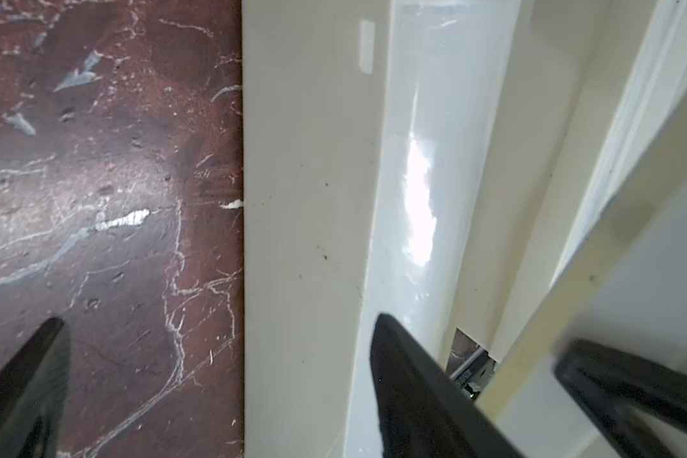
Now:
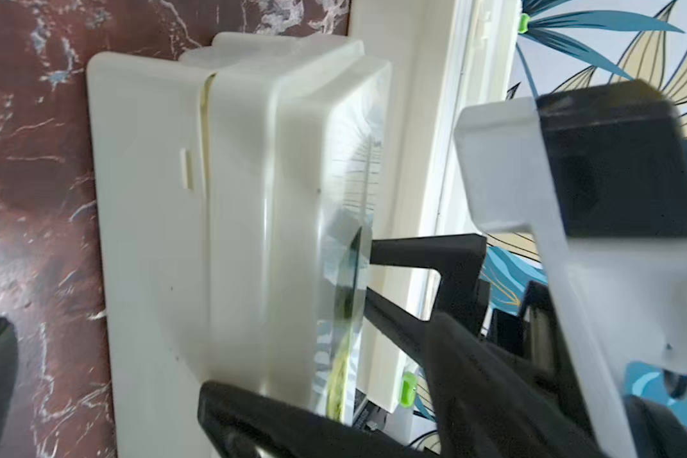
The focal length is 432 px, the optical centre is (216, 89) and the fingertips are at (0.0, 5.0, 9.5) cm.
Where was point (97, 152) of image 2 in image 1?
[246, 32]
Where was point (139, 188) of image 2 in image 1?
[295, 68]
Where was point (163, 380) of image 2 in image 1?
[305, 277]
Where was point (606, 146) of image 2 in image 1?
out of view
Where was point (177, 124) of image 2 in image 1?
out of view
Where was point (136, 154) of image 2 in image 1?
[297, 28]
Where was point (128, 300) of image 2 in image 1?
[266, 192]
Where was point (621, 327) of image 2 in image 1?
out of view
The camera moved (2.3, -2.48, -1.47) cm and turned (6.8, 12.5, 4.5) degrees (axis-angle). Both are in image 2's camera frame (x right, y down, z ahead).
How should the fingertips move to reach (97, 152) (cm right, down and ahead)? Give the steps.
Match in image 1: (246, 32)
Lens distortion: small, but non-square pixels can throw off triangulation
Depth ≈ 17.0 cm
Right of the camera ≈ -4.7 cm
Down from the camera ≈ 2.3 cm
From the fingertips = (right, down, depth) - fingertips = (-4.7, 2.3, 17.0) - (0.0, 5.0, 9.5) = (-4.7, -2.7, 7.5) cm
Is that point where the fingertips would close? no
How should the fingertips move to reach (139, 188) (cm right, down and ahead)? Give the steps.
Match in image 1: (295, 68)
Lens distortion: small, but non-square pixels can throw off triangulation
Depth ≈ 15.8 cm
Right of the camera ≈ -2.8 cm
Down from the camera ≈ 3.4 cm
From the fingertips = (right, down, depth) - fingertips = (-2.8, 3.4, 15.8) - (0.0, 5.0, 9.5) = (-2.8, -1.6, 6.3) cm
Is that point where the fingertips would close? no
